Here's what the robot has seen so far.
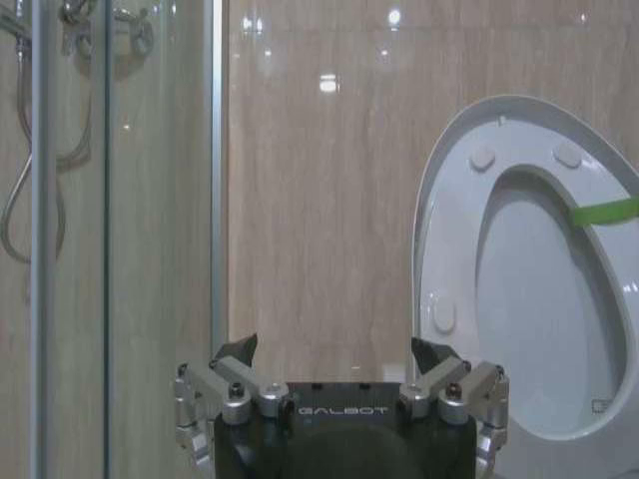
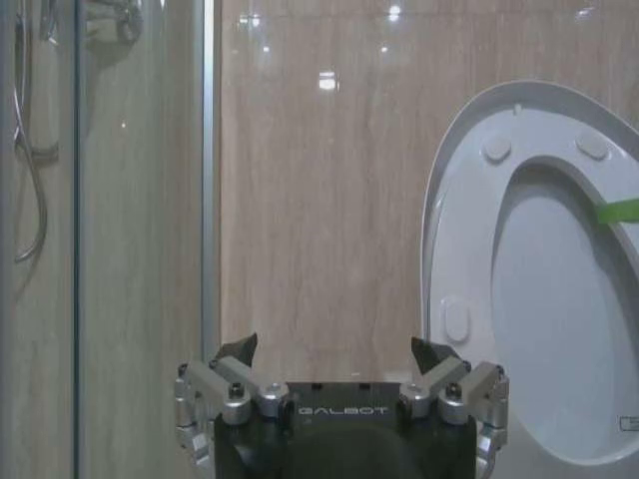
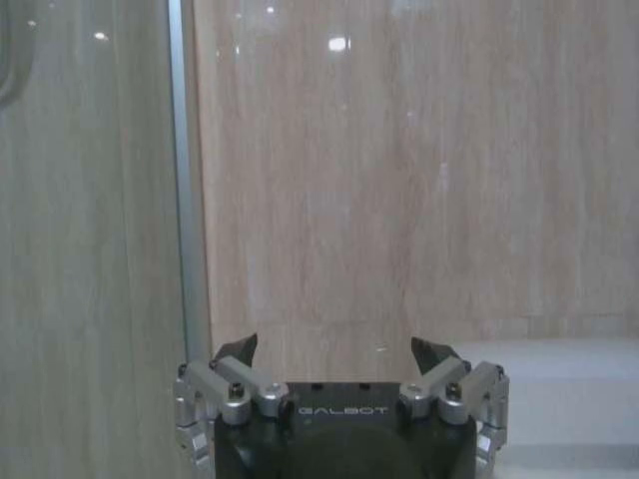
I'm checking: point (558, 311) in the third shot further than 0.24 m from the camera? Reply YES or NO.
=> YES
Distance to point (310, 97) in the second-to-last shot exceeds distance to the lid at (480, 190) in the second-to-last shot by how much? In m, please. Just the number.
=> 0.29
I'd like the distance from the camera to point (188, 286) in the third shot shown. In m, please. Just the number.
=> 0.58
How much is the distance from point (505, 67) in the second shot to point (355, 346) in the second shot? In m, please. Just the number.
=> 0.57
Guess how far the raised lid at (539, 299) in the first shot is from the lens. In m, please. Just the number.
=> 0.50
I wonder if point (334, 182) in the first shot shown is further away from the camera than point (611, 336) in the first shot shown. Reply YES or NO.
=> YES
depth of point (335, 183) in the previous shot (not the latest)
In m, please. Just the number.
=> 0.74
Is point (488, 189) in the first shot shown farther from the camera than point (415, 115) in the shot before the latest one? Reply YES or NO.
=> NO
